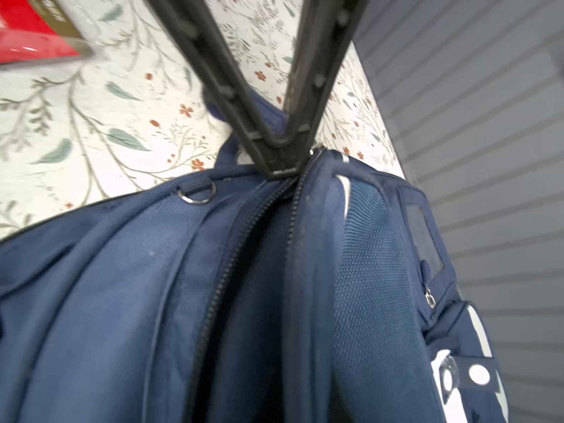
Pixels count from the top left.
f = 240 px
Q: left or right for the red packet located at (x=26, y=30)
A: Left.
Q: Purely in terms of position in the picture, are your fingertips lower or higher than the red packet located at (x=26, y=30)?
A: Lower.
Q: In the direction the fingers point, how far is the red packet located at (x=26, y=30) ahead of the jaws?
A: ~152mm.
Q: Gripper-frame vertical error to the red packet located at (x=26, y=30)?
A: Up 118mm.
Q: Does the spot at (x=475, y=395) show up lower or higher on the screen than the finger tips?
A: Lower.
